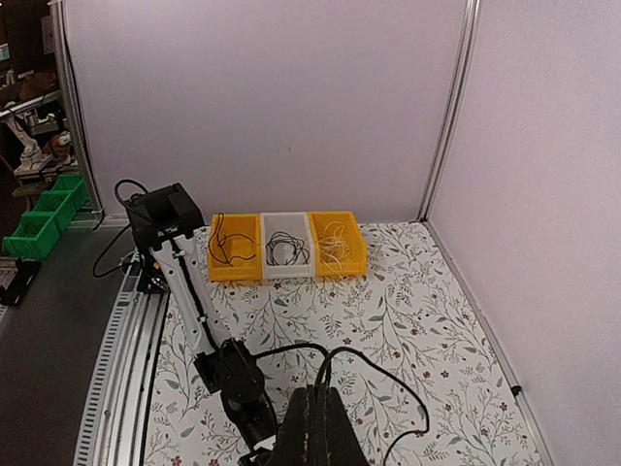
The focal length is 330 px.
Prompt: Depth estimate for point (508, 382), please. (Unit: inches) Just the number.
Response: 22.1

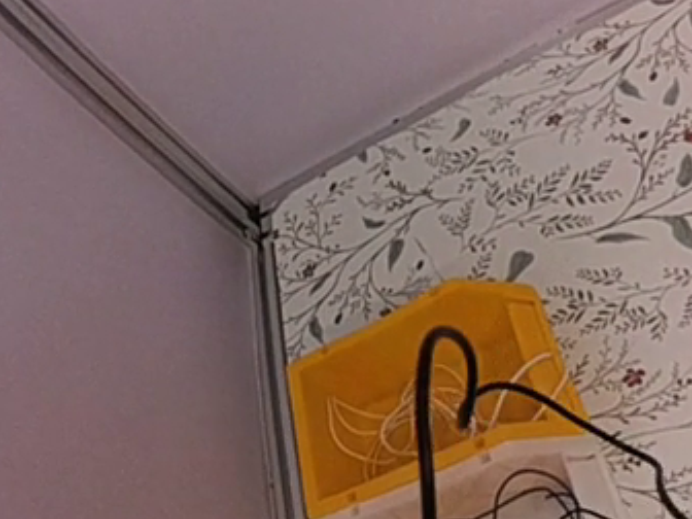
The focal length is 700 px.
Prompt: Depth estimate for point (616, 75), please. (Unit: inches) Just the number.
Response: 22.2

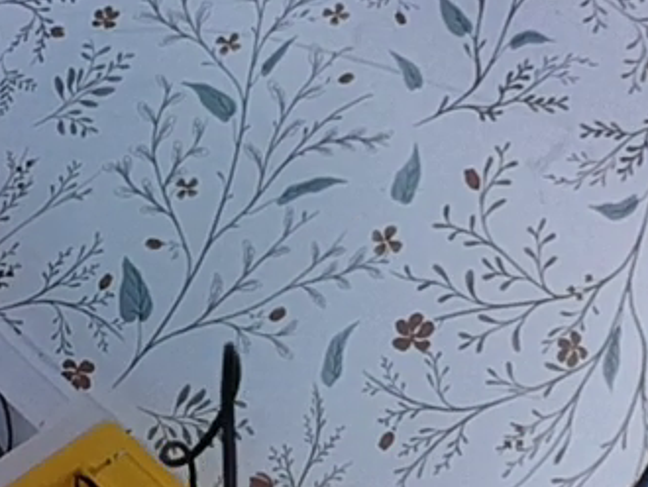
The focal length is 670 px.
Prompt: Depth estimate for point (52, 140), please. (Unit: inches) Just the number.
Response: 13.5

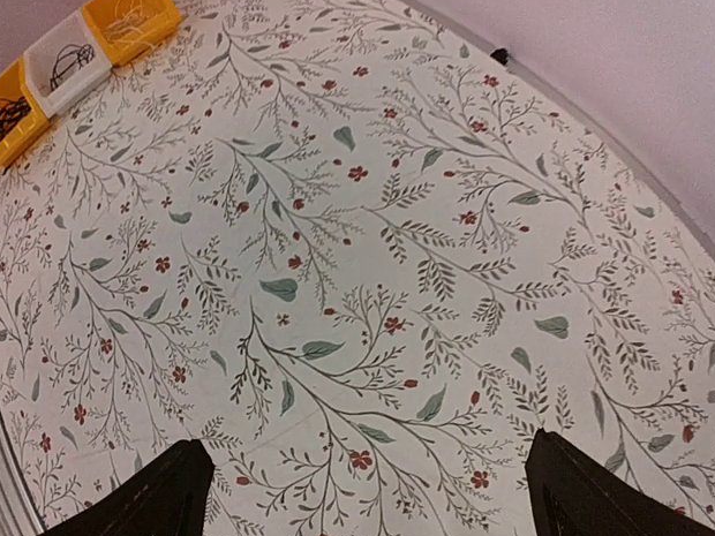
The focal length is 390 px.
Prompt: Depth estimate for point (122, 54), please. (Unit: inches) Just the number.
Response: 16.9

